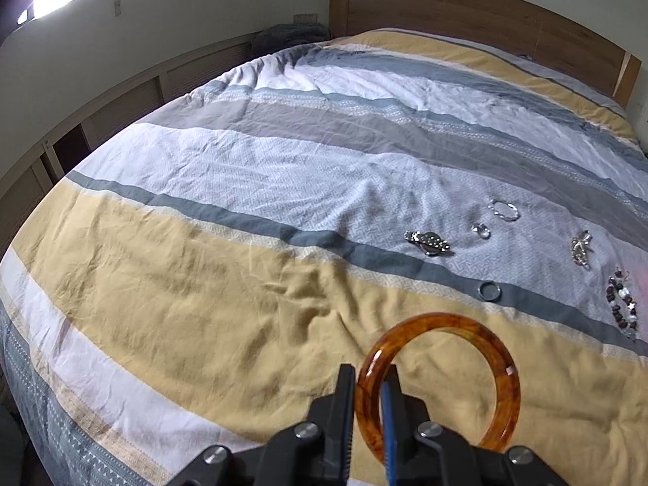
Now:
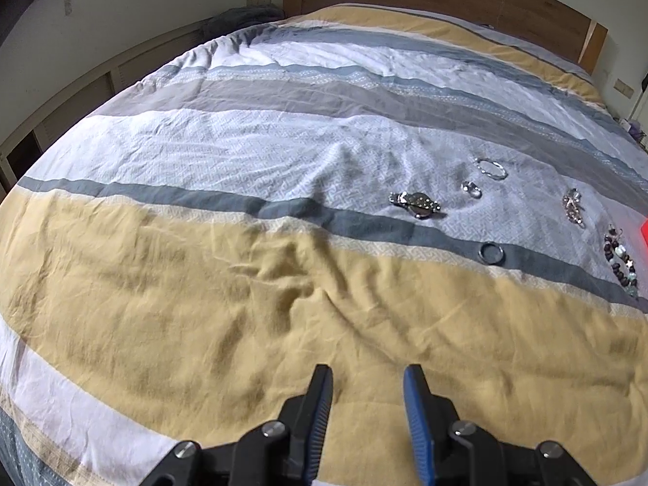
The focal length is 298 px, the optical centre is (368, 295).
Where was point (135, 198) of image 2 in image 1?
[183, 212]
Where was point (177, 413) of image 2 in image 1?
[205, 396]
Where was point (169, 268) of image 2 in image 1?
[211, 279]
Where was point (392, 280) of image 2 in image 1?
[396, 309]
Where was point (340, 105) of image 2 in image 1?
[373, 140]
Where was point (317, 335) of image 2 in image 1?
[327, 348]
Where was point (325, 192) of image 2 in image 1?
[349, 227]
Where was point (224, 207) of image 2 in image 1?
[262, 232]
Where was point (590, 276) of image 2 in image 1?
[585, 317]
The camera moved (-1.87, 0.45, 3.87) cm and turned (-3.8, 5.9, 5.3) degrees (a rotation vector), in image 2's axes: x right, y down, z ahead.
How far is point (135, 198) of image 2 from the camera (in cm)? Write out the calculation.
Match in image 1: (183, 212)
Lens distortion: too large to triangulate
Estimated depth ≈ 21.3 cm
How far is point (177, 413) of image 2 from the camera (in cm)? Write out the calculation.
Match in image 1: (205, 396)
Lens distortion: too large to triangulate
Estimated depth ≈ 13.9 cm
